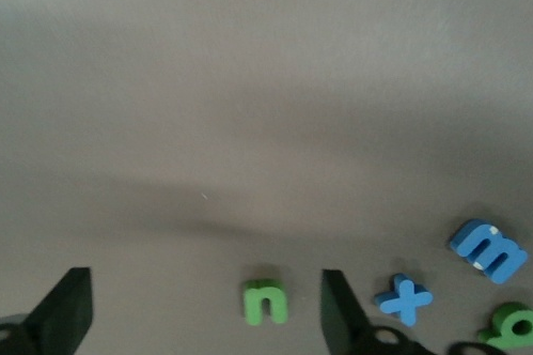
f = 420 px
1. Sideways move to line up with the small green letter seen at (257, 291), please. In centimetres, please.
Roughly 2.4 cm right.
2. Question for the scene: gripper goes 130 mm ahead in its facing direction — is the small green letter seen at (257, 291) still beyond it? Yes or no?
no
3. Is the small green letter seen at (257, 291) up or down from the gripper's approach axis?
It's down.
